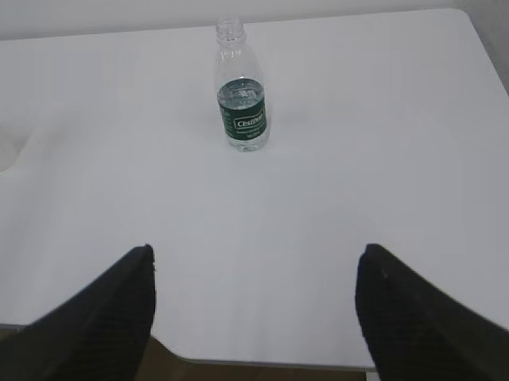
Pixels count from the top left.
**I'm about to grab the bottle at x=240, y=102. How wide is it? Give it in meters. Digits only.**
0.055

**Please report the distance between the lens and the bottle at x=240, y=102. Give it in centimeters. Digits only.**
46.1

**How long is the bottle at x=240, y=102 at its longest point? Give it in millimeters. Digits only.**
169

